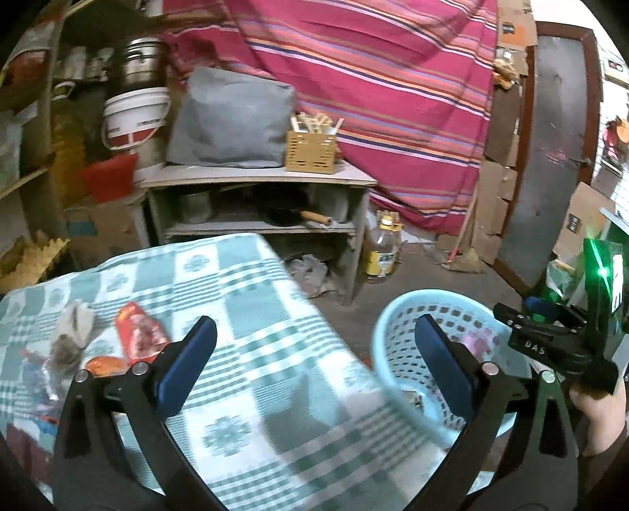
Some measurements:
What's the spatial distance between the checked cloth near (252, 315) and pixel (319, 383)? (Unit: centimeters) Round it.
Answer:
Best guess: 13 cm.
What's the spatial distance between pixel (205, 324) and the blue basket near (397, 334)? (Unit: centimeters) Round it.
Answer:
Best guess: 34 cm.
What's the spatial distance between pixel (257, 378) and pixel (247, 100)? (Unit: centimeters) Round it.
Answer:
Best guess: 75 cm.
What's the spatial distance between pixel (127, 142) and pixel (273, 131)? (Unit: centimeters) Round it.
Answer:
Best guess: 57 cm.
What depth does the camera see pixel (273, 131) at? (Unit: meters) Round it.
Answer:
Roughly 0.70 m.
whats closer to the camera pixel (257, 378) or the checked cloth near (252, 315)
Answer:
Closer: pixel (257, 378)
